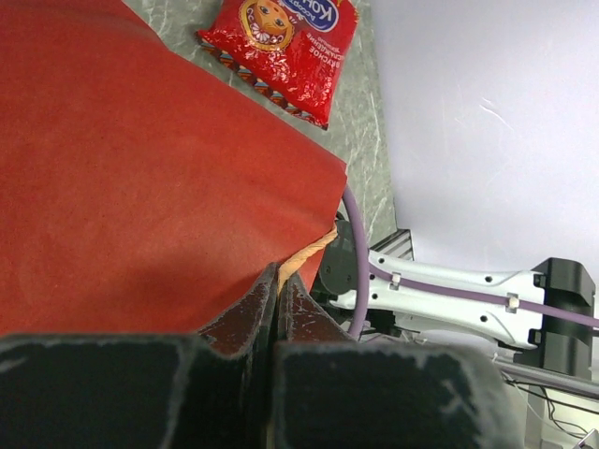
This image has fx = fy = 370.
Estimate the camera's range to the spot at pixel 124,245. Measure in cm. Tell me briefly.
15.6 centimetres.

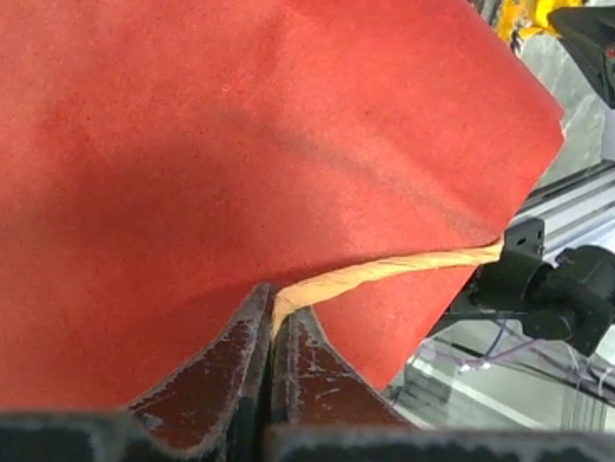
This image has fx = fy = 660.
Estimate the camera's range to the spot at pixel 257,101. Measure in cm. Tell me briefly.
15.3 centimetres.

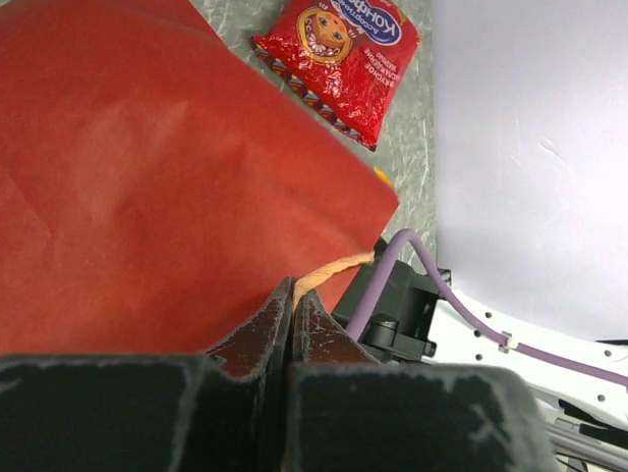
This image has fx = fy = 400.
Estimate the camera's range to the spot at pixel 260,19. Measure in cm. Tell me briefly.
48.3 centimetres.

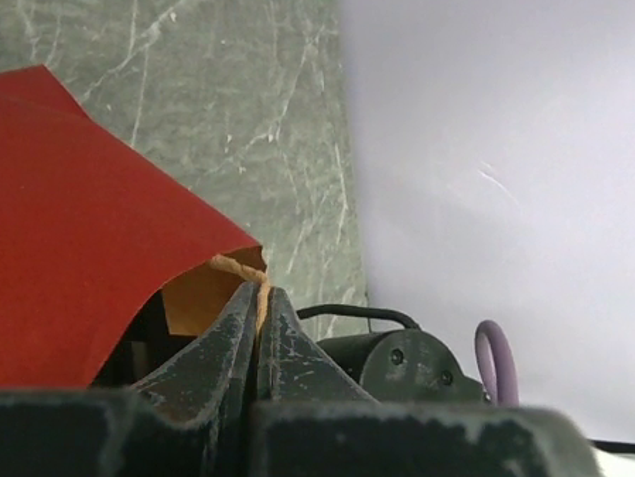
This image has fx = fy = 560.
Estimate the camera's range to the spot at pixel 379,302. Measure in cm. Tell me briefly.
95.0 centimetres.

